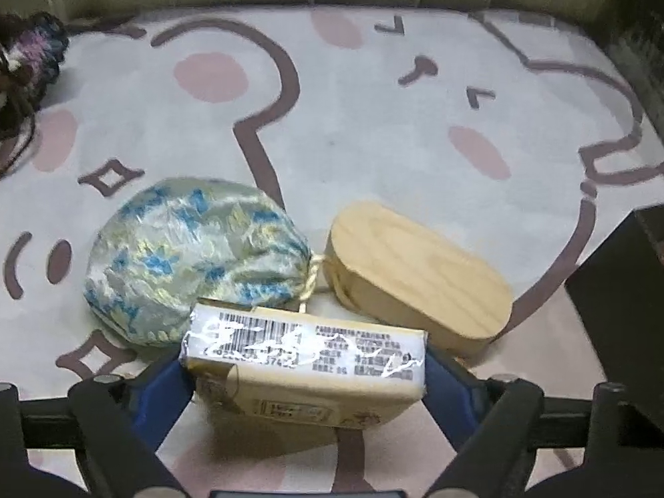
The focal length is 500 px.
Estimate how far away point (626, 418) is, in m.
0.082
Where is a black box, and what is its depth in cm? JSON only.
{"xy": [646, 341], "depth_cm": 19.8}
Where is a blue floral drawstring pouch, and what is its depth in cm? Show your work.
Position in the image: (182, 241)
Endpoints: (85, 289), (291, 222)
Span in pixels = √((291 - 85)² + (289 - 222)²) = 217 px
Physical span ≈ 9.3 cm
Depth = focal length · physical span / span in pixels = 500 · 9.3 / 217 = 21.4 cm
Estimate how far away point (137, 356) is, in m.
0.206
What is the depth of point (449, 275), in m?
0.222
